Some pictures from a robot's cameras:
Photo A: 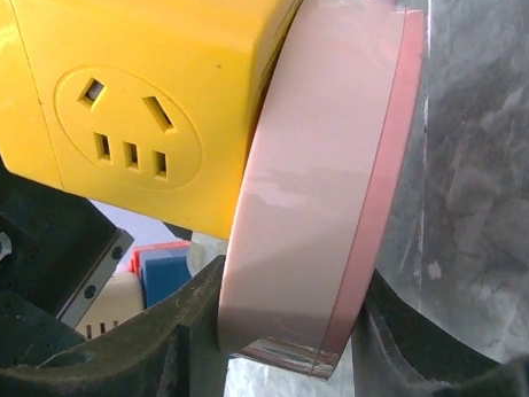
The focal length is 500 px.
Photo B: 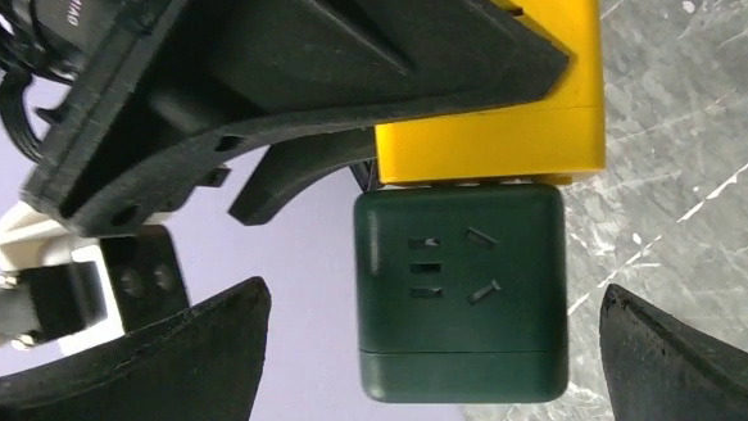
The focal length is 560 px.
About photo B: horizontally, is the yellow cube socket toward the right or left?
Right.

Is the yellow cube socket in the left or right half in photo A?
Left.

